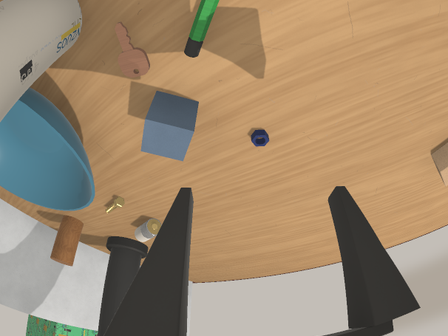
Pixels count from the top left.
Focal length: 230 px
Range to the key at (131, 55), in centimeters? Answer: 12.7 cm
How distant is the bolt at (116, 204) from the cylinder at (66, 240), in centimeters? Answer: 16.6 cm
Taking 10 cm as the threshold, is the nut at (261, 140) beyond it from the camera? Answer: yep
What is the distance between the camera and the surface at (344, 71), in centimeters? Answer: 13.5 cm
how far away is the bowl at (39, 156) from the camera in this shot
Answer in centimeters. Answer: 20.4 cm
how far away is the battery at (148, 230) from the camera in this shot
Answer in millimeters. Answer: 307 mm
